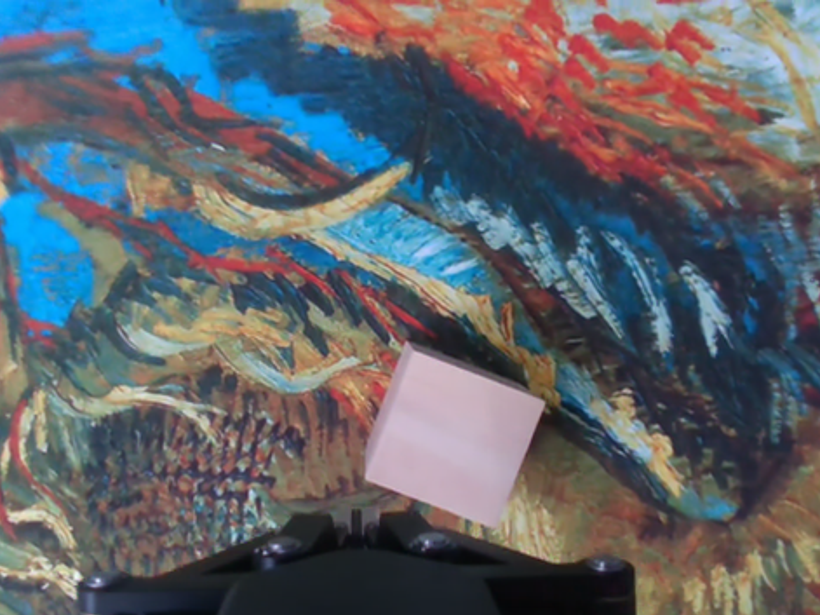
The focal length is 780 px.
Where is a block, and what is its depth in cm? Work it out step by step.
Location: (457, 420)
Endpoints: (425, 502), (476, 370)
Apparent size = √((476 − 425)² + (502 − 370)²) = 142 px
True size ≈ 5.9 cm
Distance from the camera = focal length × true size ÷ apparent size = 780 × 5.9 ÷ 142 = 32.4 cm
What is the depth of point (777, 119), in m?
0.378
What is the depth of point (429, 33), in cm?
37.4
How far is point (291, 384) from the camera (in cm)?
38.2
